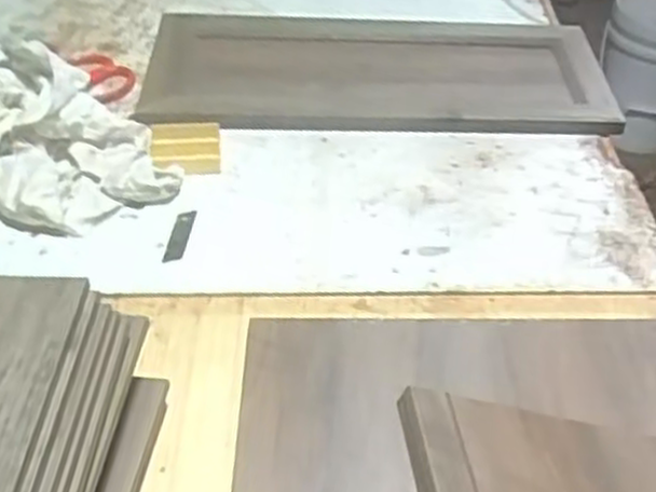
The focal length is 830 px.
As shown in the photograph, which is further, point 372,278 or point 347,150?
point 347,150

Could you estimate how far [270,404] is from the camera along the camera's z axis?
2.105 feet

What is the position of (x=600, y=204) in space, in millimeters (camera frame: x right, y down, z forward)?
(283, -44, 841)

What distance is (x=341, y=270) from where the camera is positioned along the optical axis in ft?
2.482

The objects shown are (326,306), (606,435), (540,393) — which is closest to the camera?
(606,435)

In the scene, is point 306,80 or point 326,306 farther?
point 306,80

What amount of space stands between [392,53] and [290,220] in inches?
14.19

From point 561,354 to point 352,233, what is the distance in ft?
0.780

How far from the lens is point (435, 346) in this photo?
0.680m

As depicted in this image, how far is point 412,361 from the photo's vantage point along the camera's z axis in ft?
2.201

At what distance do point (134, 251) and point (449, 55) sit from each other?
20.02 inches

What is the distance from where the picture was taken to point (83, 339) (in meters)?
0.535

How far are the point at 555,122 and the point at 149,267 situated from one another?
1.602ft

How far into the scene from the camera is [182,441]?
620 millimetres

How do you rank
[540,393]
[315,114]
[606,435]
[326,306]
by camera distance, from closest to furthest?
[606,435]
[540,393]
[326,306]
[315,114]

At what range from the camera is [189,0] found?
1.196 metres

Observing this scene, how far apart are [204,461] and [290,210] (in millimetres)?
298

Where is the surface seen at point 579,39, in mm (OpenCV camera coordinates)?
(339, -278, 1110)

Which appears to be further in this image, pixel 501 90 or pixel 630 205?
pixel 501 90

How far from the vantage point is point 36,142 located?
866mm

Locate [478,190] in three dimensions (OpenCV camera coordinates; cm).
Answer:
(15.8, -5.8, 86.4)

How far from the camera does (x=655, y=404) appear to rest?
625mm

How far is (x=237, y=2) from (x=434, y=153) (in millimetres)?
444
